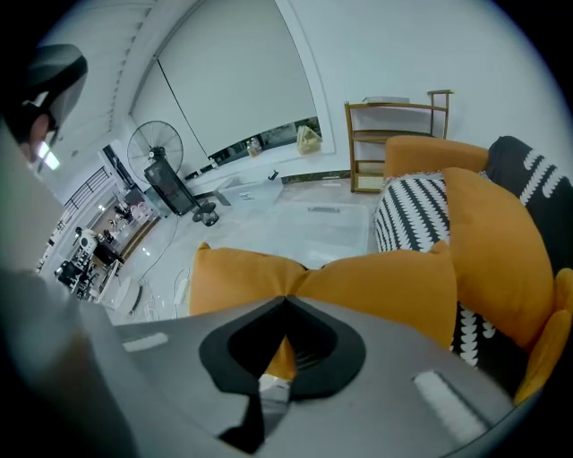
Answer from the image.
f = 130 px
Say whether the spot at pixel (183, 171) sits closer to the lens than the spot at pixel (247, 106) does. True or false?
False.

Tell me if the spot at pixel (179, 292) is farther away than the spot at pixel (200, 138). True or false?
False.

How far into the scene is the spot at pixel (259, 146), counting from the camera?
~1.54 m.

